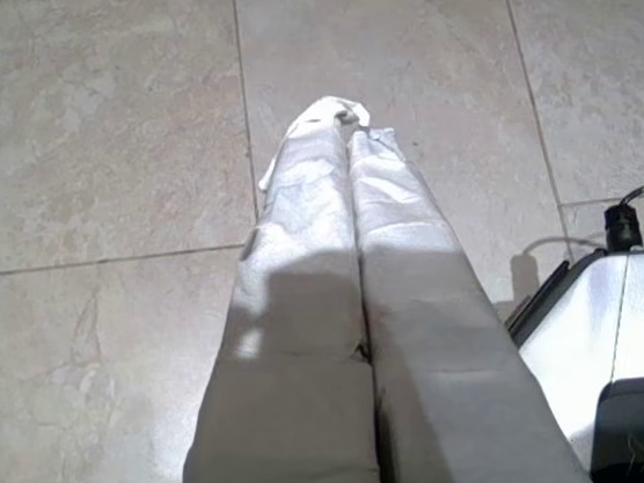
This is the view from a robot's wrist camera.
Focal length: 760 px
Guess how far pixel x=494, y=89 is from the lens.
Answer: 924 mm
So is pixel x=218, y=257 further from the camera than 1500 mm, would you say? Answer yes or no.
Answer: no
Which is at less depth: pixel x=63, y=312 or pixel x=529, y=333?
Answer: pixel x=529, y=333
dist pixel x=218, y=257 to pixel x=513, y=156?
Answer: 366 mm
Does pixel x=66, y=404 sit beyond the 400 mm mark from the camera? Answer yes or no.
Answer: yes
Pixel x=513, y=156 is how far from the camera?
Answer: 902 mm
What's the distance from my viewpoint to pixel x=77, y=198?
Answer: 887 mm
